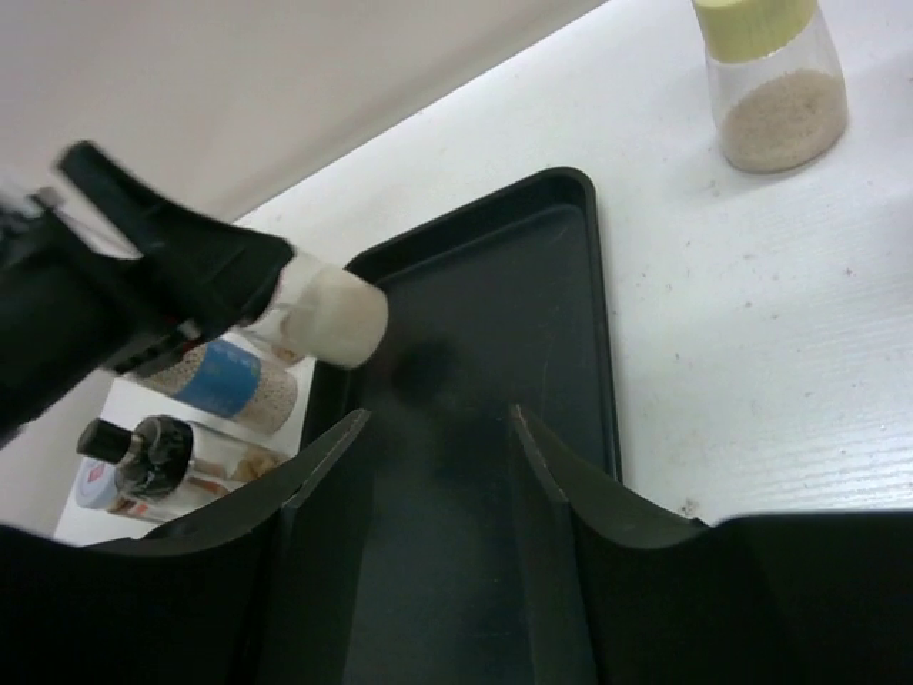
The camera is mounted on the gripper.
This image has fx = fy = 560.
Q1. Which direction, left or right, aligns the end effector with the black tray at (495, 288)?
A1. Right

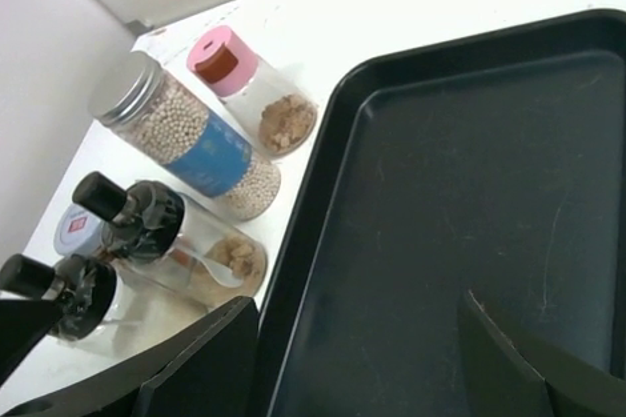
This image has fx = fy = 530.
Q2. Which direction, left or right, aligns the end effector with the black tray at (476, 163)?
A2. Right

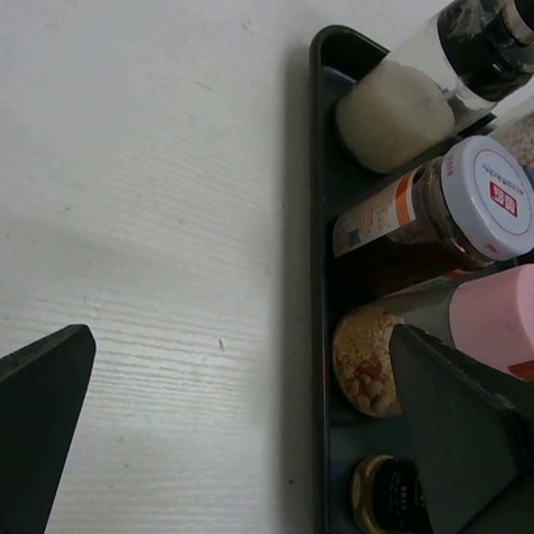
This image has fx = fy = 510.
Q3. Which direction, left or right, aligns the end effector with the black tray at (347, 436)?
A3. Right

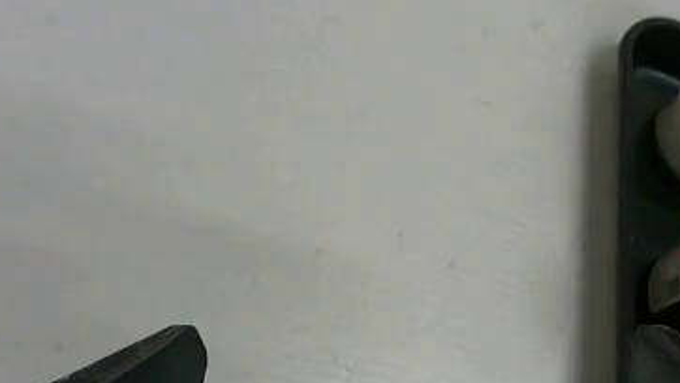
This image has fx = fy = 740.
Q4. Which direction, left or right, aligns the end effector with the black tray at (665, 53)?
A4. Right

